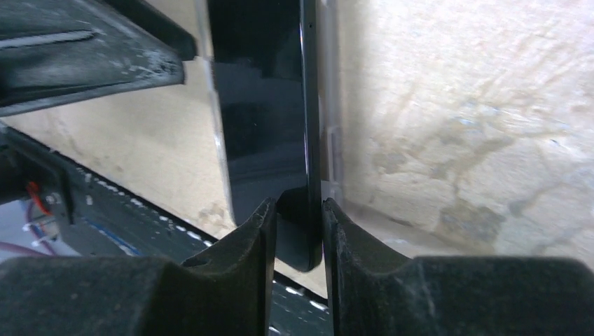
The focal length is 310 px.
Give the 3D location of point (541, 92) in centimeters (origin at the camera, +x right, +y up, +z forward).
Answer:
(8.5, 2.9, 10.7)

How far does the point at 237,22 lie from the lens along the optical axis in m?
0.138

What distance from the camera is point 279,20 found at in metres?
0.127

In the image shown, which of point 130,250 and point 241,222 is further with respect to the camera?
point 130,250

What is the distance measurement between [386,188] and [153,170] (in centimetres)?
18.6

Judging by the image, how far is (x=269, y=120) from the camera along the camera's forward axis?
0.477 feet

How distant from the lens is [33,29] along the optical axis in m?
0.114

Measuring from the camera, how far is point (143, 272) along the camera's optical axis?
0.112 ft

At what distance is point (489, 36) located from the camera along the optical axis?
0.109 m

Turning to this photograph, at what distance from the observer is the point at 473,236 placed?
13.6cm

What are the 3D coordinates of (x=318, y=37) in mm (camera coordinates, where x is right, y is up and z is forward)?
(7, 62, 137)

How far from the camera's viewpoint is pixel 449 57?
0.117 m

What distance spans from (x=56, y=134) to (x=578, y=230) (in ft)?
1.346

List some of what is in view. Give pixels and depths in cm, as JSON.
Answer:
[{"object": "phone", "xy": [266, 105], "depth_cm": 14.4}]

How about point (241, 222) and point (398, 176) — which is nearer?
point (398, 176)

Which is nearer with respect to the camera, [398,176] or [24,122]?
[398,176]

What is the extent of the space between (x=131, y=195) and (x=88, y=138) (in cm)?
6.7

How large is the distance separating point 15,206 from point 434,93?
0.550m
